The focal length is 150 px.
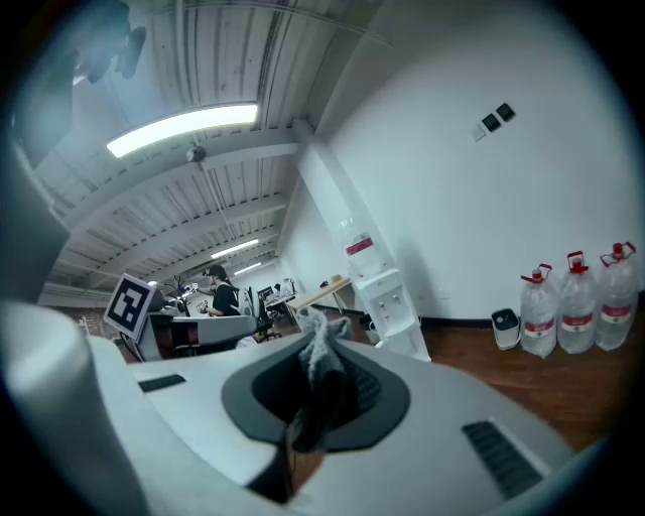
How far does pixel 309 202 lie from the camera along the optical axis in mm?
2498

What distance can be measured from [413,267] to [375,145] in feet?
3.993

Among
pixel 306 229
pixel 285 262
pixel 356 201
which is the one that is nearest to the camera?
pixel 356 201

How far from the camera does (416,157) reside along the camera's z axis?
94.4 cm

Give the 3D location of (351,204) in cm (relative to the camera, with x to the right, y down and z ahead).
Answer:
(28.3, -54.9, 149.7)

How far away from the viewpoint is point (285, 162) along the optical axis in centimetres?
235.7

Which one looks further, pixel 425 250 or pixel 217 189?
pixel 217 189

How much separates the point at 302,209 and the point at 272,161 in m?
1.000

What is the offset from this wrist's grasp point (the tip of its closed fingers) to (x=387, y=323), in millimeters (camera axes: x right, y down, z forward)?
(451, 404, 857)

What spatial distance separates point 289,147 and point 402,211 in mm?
1609

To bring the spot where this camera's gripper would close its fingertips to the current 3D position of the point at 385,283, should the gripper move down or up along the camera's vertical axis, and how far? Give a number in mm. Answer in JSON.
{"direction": "down", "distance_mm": 119}

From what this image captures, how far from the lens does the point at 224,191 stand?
2.245 metres

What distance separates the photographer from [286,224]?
3.751 m

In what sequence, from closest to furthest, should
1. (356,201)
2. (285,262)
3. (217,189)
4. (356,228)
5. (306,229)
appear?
(356,228)
(356,201)
(217,189)
(306,229)
(285,262)

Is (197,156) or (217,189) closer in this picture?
(197,156)

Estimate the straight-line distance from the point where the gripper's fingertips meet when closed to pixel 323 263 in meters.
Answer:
2.802

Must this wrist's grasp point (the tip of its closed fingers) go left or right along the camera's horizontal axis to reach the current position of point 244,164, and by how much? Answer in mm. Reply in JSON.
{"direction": "left", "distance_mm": 1208}

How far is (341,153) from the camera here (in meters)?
1.552

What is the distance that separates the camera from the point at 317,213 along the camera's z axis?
2415 millimetres

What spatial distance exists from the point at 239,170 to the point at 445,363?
131.87 inches

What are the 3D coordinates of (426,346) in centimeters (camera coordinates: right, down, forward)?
(93.5, 80.6, 110.6)

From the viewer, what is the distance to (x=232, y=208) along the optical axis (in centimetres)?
268.7

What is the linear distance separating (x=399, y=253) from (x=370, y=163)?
0.941 metres

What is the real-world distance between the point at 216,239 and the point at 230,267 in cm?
93.4

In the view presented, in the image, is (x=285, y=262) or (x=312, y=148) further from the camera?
(x=285, y=262)

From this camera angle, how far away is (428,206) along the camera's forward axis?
1.030 m

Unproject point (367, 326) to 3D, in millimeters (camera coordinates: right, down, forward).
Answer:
(486, 764, 1570)
